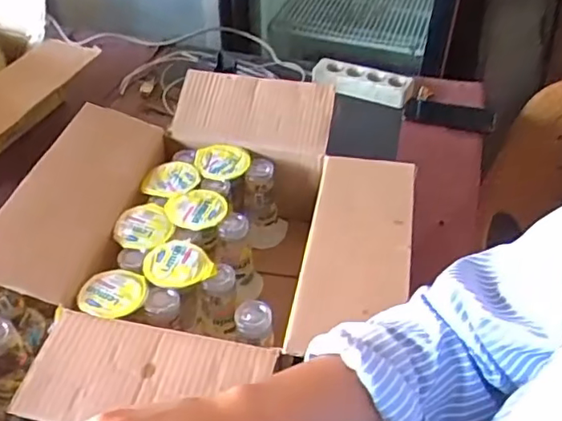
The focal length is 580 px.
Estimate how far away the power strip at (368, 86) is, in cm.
121.6
